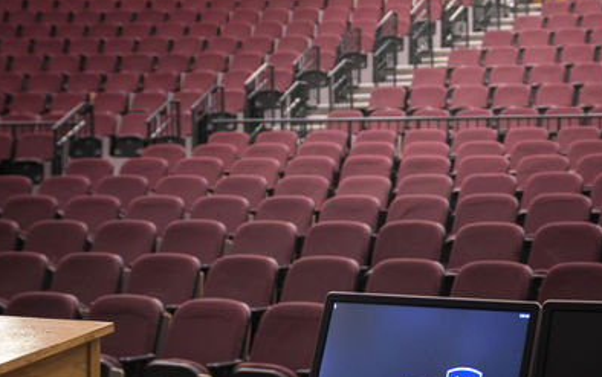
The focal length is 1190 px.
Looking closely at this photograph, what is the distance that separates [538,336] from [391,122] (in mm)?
8117

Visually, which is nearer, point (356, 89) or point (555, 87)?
point (555, 87)

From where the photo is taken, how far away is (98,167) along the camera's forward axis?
902 centimetres

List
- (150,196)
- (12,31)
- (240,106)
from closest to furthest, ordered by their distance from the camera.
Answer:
(150,196)
(240,106)
(12,31)

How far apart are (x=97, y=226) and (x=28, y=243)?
0.46 metres

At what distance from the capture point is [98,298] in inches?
235

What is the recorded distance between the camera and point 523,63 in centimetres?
1138

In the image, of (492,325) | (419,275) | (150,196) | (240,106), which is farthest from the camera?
(240,106)

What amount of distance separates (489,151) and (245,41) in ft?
18.8

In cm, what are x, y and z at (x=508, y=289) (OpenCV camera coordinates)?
(92, 45, 521)

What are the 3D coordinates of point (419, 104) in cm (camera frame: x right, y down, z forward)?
(106, -75, 1060)

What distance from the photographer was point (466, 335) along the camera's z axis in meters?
1.96

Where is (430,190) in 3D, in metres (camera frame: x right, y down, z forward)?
(0.79, 0.01, 7.22)

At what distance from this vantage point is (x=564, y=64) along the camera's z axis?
35.2 feet

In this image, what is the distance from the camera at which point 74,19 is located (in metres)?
15.0

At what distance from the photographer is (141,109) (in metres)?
11.4

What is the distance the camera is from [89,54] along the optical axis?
1357 centimetres

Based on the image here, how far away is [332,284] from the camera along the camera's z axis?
5740 millimetres

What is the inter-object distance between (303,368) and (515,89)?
572cm

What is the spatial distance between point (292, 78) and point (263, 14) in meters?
2.72

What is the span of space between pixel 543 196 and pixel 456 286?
1.37 metres

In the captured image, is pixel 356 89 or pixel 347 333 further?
pixel 356 89
